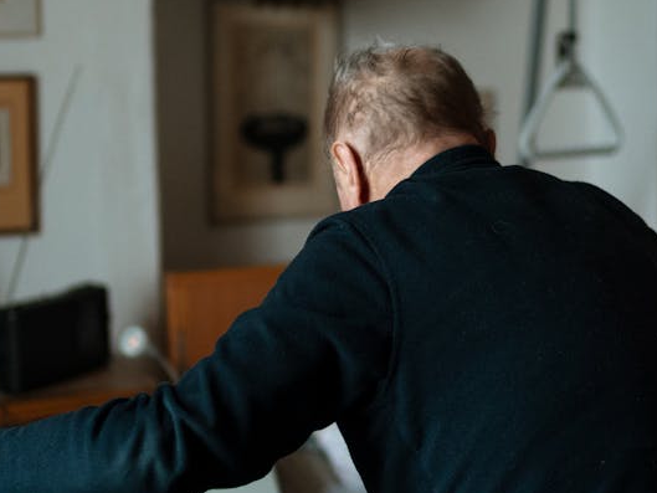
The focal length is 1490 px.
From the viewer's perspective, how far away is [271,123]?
14.9 feet

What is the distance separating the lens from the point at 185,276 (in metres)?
4.12

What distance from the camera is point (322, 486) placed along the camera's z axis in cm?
293

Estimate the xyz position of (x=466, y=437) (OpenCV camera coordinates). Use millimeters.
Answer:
(122, 169, 1321)

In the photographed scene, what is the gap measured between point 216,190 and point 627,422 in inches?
129

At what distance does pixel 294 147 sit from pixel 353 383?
331 cm

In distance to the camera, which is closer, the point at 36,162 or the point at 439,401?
the point at 439,401

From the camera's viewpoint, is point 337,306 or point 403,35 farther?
point 403,35

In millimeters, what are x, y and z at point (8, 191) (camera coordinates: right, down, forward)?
(-871, -150, 4111)

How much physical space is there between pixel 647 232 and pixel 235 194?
10.3 ft

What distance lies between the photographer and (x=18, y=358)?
3.73 metres

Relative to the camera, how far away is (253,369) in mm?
1291

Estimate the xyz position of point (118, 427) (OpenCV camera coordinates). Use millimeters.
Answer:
(-181, 156, 1307)

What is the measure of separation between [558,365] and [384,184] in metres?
0.31

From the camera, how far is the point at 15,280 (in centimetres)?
417

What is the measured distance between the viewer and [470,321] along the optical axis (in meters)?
1.32

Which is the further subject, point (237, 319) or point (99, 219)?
point (99, 219)

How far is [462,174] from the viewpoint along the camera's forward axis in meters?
1.43

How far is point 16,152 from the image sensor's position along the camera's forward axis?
4.10m

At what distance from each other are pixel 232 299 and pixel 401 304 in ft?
9.35

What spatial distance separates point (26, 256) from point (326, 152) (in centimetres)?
270
